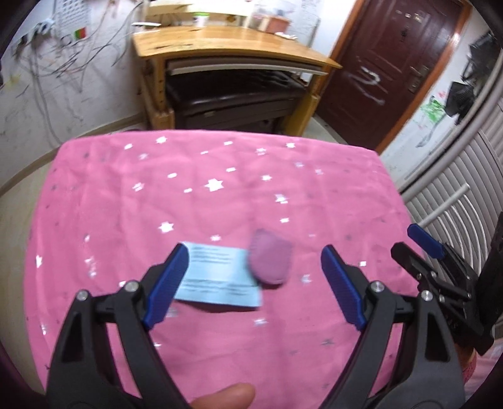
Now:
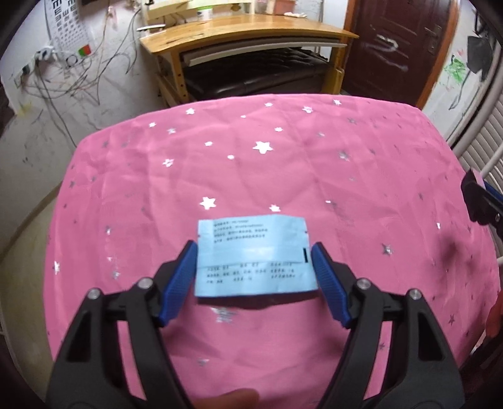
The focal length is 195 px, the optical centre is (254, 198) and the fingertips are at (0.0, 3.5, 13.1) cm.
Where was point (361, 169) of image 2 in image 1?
[294, 211]
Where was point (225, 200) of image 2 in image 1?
[179, 226]
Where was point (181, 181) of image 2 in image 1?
[147, 205]
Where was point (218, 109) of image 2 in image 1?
[185, 141]
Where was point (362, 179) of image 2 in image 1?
[293, 220]
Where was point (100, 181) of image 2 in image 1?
[80, 191]
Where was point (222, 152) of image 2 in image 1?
[181, 185]
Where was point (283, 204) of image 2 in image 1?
[222, 235]
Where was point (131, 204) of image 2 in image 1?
[106, 217]
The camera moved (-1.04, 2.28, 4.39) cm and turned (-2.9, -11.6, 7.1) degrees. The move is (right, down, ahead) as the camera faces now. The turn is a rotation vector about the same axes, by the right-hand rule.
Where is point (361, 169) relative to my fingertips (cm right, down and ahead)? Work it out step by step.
In image 1: (294, 211)
Lens distortion: too large to triangulate
Estimated depth ≈ 15.9 cm
Right of the camera ≈ 9.9 cm
Down from the camera ≈ -2.7 cm
From the fingertips = (right, down, depth) - fingertips = (9.9, -2.7, 15.9) - (0.0, 3.5, 13.1) = (9.9, -6.2, 2.8) cm
Between the fingers? no
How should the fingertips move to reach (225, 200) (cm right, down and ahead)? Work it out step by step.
In image 1: (179, 226)
Lens distortion: too large to triangulate
Estimated depth ≈ 14.2 cm
Right of the camera = (x - centre x) * depth / focal length = (225 - 254) * 14.2 / 195 = -2.1 cm
Down from the camera = (y - centre y) * depth / focal length = (200 - 198) * 14.2 / 195 = 0.1 cm
From the fingertips = (right, down, depth) - fingertips = (-2.1, 0.1, 14.2) - (0.0, 3.5, 13.1) = (-2.1, -3.4, 1.1) cm
Between the fingers? no
